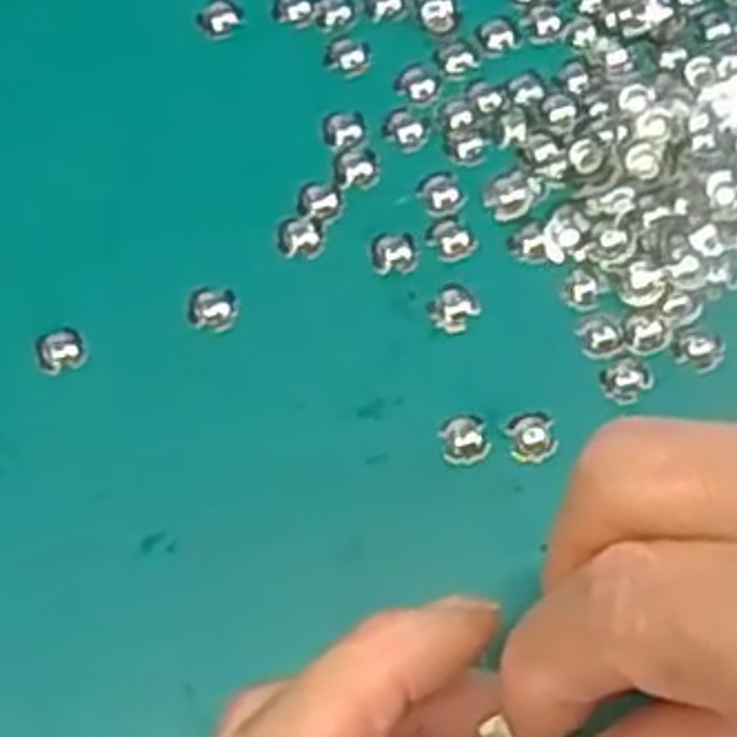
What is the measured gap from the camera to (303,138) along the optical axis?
1.043 feet

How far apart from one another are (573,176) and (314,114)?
59mm

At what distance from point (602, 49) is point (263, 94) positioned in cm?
7.7

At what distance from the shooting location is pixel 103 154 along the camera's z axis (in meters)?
0.319

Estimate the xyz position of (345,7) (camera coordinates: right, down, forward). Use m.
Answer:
(-0.005, -0.082, 0.329)

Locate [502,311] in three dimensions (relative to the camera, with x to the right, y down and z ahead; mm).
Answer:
(29, -12, 301)

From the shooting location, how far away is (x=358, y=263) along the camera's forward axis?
307 millimetres

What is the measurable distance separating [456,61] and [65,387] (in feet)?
0.370

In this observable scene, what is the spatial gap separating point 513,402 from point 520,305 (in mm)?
22

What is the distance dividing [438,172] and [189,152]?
55 mm

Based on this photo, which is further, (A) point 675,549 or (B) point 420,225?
(B) point 420,225

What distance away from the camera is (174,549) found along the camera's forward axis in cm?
28.5

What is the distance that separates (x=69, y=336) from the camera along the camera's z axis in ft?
0.995

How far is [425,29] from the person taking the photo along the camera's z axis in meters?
0.326

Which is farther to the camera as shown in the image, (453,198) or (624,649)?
(453,198)

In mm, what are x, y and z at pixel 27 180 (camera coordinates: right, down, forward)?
(-74, -41, 317)

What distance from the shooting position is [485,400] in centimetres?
29.5

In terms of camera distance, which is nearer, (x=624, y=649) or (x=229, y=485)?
(x=624, y=649)

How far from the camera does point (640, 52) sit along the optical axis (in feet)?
1.048

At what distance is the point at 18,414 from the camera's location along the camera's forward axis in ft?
0.982

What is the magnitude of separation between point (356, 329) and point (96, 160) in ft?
0.229
